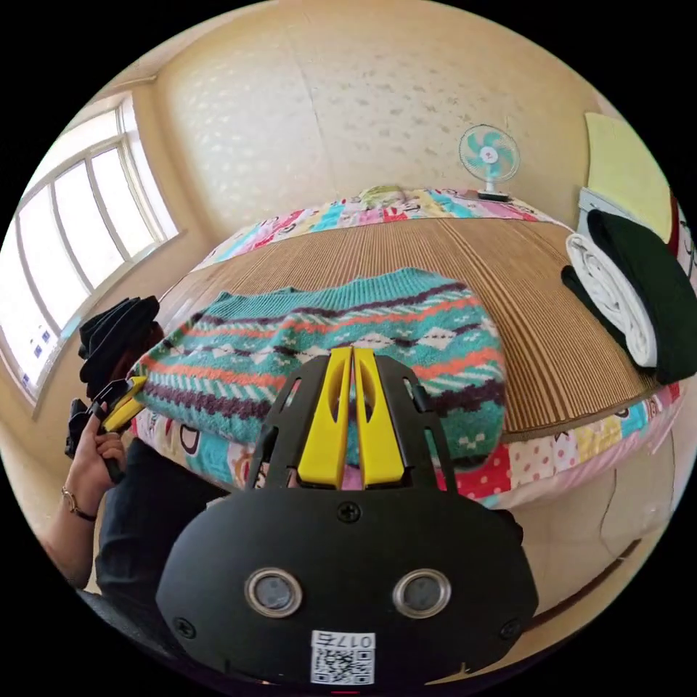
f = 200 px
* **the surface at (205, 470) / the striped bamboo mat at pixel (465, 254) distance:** 29 inches
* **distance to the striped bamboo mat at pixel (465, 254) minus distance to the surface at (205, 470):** 8 inches
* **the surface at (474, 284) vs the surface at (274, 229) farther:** the surface at (274, 229)
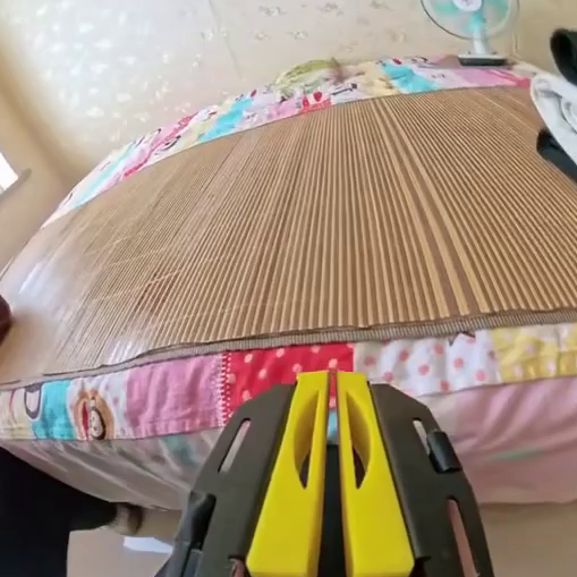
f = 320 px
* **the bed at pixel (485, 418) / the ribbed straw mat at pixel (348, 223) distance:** 11 inches
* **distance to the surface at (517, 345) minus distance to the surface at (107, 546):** -22 inches
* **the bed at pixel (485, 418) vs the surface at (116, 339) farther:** the surface at (116, 339)
